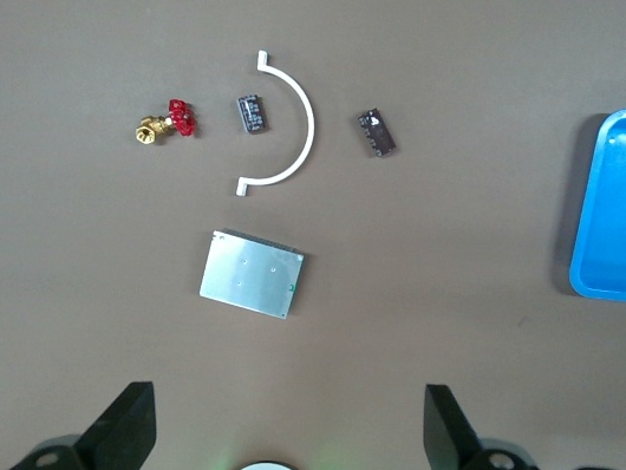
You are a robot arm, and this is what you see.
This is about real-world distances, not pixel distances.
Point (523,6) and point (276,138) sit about 15.0 in from each other.
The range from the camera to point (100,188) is 26.5 in.
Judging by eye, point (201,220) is 26.7 in from the camera.
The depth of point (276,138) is 25.7 in.
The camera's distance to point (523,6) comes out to 24.1 in.
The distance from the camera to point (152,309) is 27.7 in.
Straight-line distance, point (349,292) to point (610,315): 15.6 in.
